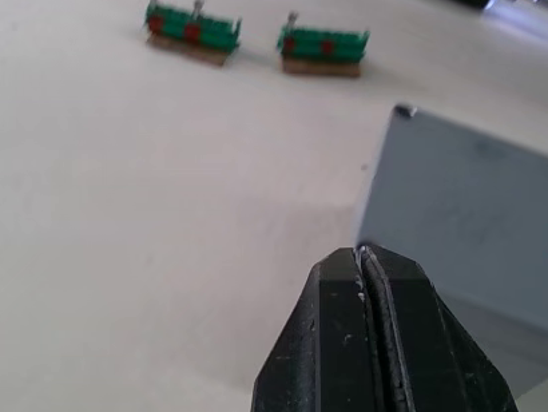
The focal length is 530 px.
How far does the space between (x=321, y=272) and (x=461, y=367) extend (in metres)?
0.024

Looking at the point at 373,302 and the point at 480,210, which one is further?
the point at 480,210

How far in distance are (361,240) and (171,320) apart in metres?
0.077

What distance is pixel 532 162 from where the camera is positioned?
185 millimetres

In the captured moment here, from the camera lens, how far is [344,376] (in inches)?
2.40

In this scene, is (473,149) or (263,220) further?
(263,220)

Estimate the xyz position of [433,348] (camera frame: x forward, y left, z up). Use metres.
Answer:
(0.064, -0.020, -0.018)

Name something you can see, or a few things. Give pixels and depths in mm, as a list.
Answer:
- lid [473,217]: 162 mm

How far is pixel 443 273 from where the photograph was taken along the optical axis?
0.146m

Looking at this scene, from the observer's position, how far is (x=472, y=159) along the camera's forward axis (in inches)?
7.10

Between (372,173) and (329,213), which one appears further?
(329,213)

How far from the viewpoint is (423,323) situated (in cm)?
6.7

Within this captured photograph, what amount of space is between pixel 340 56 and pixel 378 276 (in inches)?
9.08

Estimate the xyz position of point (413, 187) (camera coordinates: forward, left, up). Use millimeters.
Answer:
(167, -45, 6)

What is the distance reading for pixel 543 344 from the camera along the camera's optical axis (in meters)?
0.145

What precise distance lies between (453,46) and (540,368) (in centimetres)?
23.9

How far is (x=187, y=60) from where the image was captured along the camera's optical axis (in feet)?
0.923

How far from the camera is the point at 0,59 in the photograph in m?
0.258
